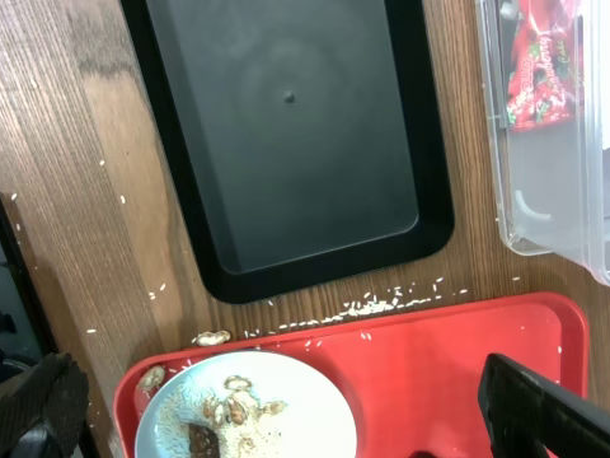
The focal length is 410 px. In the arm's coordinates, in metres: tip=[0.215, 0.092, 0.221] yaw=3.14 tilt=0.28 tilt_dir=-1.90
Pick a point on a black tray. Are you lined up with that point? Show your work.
Black tray: at (289, 82)
Going straight down, the gripper lands at: (256, 215)
Error right in the image ≈ 0.025 m
Error up in the image ≈ 0.101 m
Image right, in the arm's axes = (cos(yaw), sin(yaw)) = (cos(3.14), sin(3.14)) = (-1.000, 0.002)
Image up, in the arm's axes = (-sin(yaw), cos(yaw)) = (-0.002, -1.000)
Move = error right × image right + error up × image up = 0.025 × (-1.000, 0.002) + 0.101 × (-0.002, -1.000) = (-0.025, -0.101) m
Goal = tip + move = (0.215, 0.092) + (-0.025, -0.101) = (0.190, -0.009) m
Length of the move = √((-0.025)² + (-0.101)²) = 0.104 m
Lined up (within 0.02 m)? 0.104 ≥ 0.02, so no
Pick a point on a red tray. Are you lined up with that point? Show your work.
Red tray: at (404, 373)
Going straight down, the gripper lands at: (256, 215)
Error right in the image ≈ 0.131 m
Error up in the image ≈ -0.142 m
Image right, in the arm's axes = (cos(yaw), sin(yaw)) = (cos(3.14), sin(3.14)) = (-1.000, 0.002)
Image up, in the arm's axes = (-sin(yaw), cos(yaw)) = (-0.002, -1.000)
Move = error right × image right + error up × image up = 0.131 × (-1.000, 0.002) + (-0.142) × (-0.002, -1.000) = (-0.131, 0.142) m
Goal = tip + move = (0.215, 0.092) + (-0.131, 0.142) = (0.084, 0.234) m
Length of the move = √((-0.131)² + 0.142²) = 0.193 m
Lined up (within 0.02 m)? 0.193 ≥ 0.02, so no
